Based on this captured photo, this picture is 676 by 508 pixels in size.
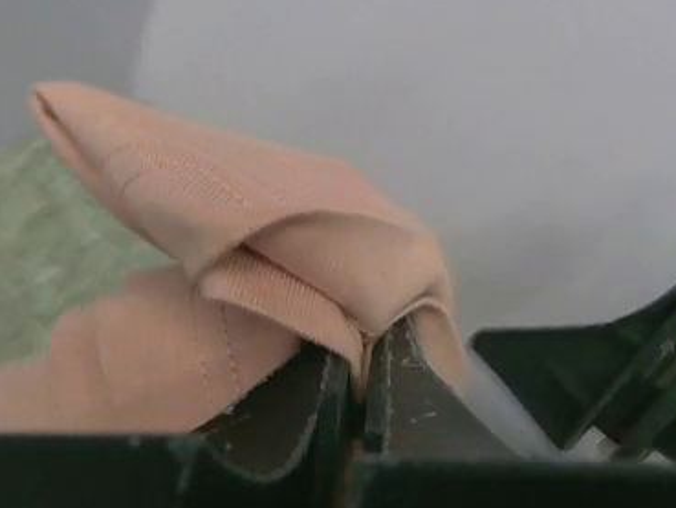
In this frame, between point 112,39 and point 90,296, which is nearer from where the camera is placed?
point 90,296

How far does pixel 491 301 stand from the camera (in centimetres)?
72.8

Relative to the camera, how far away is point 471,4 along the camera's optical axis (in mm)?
593

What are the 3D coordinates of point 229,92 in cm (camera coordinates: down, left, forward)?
(-17.4, 11.5, 77.9)

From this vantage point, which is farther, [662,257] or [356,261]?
[662,257]

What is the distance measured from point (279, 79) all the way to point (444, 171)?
7.73 inches

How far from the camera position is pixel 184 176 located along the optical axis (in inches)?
4.87

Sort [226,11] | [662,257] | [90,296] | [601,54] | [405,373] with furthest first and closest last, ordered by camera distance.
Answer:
[226,11] > [90,296] > [662,257] > [601,54] > [405,373]

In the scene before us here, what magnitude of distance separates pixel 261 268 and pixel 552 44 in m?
0.518

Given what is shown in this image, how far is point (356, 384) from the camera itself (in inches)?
4.13

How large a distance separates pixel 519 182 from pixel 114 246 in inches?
15.36

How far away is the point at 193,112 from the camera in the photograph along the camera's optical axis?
0.820m

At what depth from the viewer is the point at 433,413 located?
0.087 m

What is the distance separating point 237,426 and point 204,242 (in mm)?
43

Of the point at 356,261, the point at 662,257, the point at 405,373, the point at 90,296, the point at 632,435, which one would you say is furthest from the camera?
the point at 90,296

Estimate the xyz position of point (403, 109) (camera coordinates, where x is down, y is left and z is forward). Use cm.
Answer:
(-13.8, -6.3, 67.6)

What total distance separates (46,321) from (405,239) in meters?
0.566

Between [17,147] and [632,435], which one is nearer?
[632,435]

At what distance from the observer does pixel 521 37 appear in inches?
23.01

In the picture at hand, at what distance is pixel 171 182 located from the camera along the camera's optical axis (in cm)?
12.3

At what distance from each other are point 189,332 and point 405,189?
589 mm

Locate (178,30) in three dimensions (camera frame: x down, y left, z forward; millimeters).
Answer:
(-239, 169, 774)

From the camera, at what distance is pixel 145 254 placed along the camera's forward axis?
2.353 ft
